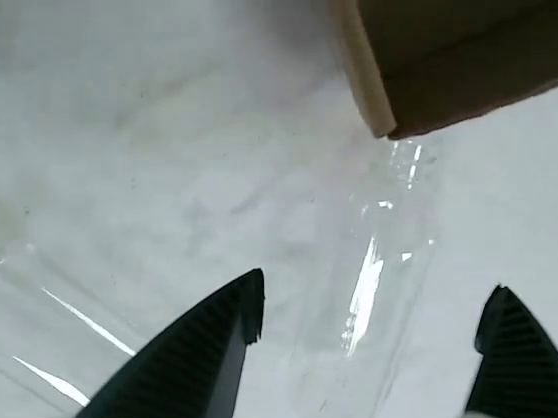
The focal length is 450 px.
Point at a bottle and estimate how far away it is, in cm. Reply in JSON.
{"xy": [363, 295], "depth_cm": 21.0}
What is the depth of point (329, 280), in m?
0.206
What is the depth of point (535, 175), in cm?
18.8
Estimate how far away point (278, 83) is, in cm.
17.2
